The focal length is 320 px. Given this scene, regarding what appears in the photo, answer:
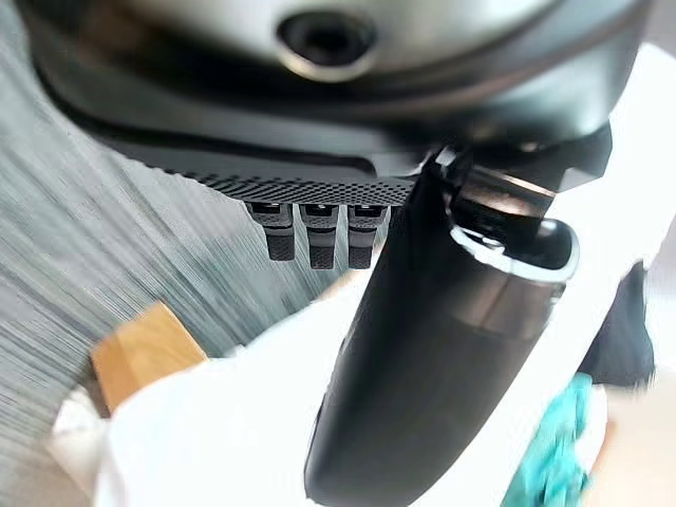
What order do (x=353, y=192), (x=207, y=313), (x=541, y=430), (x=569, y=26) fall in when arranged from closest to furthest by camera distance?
(x=569, y=26) → (x=353, y=192) → (x=541, y=430) → (x=207, y=313)

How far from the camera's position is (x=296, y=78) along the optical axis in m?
0.043

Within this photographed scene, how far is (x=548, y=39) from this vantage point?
0.039 m

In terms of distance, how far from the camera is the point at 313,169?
0.064 meters

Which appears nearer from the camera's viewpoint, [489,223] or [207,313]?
[489,223]

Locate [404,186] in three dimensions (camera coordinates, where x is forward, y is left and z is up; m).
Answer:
(0.082, -0.013, 0.021)

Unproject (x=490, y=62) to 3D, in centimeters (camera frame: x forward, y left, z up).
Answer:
(4.1, -1.8, 2.6)

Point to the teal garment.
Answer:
(549, 455)

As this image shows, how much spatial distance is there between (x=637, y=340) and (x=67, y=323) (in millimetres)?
1033

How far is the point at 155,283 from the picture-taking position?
68.6cm

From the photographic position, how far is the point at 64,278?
572 mm

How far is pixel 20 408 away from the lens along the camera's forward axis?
59.6 cm

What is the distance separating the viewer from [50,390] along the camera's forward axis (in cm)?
62.3

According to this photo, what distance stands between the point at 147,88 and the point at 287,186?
1.54 inches

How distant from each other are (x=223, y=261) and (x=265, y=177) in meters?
0.763

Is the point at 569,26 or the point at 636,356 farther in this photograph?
the point at 636,356

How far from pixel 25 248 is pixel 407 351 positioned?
2.359 feet

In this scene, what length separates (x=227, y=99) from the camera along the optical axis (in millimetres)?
45
